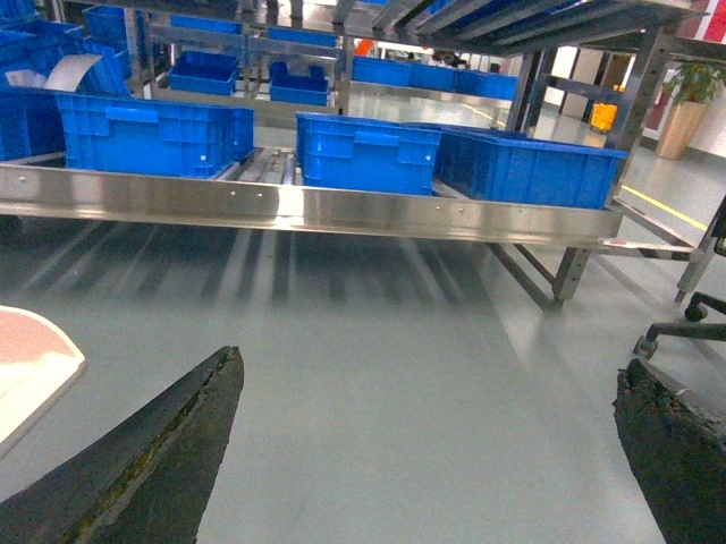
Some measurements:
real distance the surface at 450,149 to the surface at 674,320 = 93.6 cm
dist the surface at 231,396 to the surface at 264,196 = 96.0 cm
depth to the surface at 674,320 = 150.3 cm
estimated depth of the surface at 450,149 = 141.9 cm
